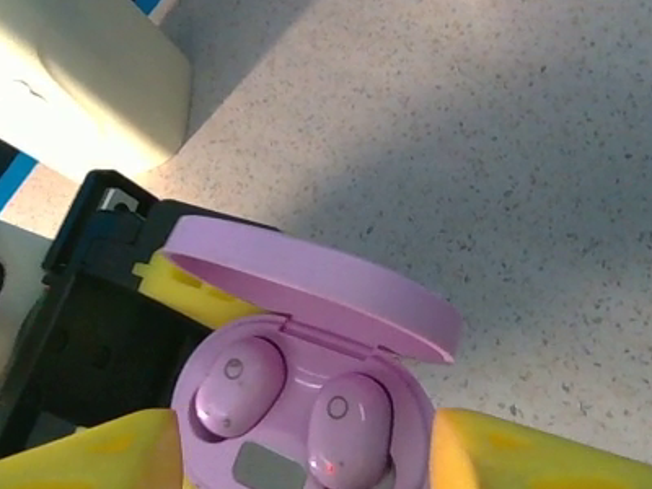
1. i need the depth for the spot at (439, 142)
roughly 15.7 inches
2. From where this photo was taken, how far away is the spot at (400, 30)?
roughly 17.9 inches
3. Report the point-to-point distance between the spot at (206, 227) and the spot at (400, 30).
roughly 15.0 inches
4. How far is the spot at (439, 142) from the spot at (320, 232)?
roughly 3.7 inches
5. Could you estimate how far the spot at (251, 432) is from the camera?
roughly 5.1 inches
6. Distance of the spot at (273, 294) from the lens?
roughly 5.0 inches
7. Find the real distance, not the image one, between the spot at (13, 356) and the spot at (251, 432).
roughly 3.1 inches
